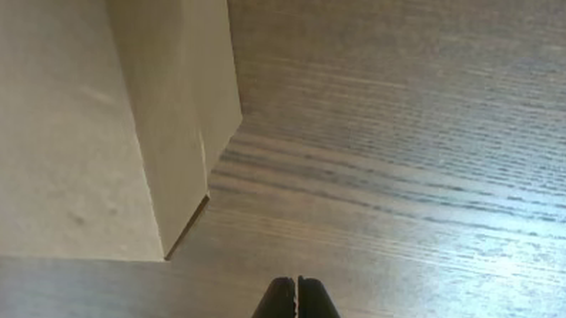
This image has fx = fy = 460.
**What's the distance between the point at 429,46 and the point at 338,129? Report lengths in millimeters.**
57 millimeters

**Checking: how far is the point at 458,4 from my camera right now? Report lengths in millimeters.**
188 millimeters

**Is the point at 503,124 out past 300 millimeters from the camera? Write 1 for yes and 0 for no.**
0

